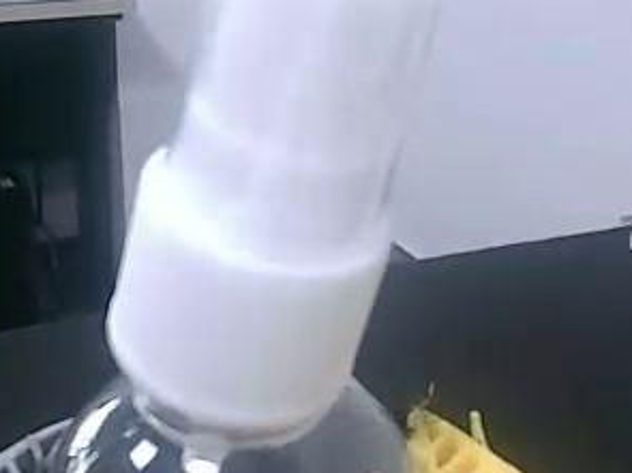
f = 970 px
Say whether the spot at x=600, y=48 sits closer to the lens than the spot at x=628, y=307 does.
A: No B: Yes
A

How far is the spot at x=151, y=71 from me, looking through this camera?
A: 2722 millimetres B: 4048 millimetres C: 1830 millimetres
C

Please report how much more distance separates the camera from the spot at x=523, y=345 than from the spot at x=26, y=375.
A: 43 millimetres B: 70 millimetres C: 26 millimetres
B

